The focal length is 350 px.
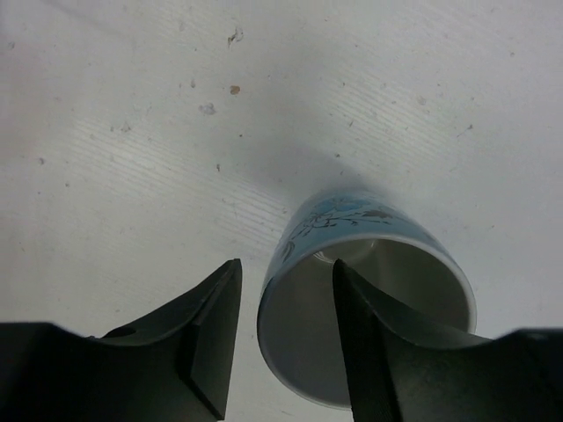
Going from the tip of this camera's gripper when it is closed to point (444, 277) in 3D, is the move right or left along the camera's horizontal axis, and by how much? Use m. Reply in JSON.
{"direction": "right", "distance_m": 0.059}

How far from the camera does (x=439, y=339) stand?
64 millimetres

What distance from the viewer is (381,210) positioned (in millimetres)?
143

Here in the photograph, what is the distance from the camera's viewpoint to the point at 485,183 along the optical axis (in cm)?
20.8

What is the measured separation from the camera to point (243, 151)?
20.6cm

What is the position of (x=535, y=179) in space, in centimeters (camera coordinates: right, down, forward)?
(14.9, -2.2, 20.6)

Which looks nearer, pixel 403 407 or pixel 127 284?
pixel 403 407

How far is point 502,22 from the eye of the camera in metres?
0.176

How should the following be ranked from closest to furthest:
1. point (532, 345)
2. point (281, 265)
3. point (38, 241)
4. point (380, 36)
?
point (532, 345)
point (281, 265)
point (380, 36)
point (38, 241)

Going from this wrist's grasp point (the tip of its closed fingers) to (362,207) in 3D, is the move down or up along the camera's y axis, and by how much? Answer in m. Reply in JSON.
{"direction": "up", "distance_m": 0.022}

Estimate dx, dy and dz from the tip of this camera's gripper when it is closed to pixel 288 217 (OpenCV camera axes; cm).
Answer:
(0.2, -1.7, 7.1)

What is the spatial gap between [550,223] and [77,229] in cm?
30.7

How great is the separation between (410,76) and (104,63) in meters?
0.170

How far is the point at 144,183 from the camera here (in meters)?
0.216

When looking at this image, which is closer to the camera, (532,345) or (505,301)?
(532,345)

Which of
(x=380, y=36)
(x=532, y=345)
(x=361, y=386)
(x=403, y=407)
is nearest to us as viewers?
(x=532, y=345)

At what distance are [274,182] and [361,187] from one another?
54 millimetres

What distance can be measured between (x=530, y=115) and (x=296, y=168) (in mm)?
135

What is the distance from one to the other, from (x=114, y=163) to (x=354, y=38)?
0.158 meters

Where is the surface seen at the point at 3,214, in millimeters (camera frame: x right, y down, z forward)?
(-190, -1, 228)

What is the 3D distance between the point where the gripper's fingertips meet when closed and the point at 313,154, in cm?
8.0

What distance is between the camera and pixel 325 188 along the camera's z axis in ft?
0.698

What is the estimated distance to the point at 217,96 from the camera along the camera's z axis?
195mm

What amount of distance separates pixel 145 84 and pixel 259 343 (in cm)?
15.6

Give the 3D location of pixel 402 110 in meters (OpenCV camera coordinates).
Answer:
(0.064, -0.060, 0.194)

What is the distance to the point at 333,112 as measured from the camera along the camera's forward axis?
196mm

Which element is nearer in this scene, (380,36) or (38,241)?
(380,36)
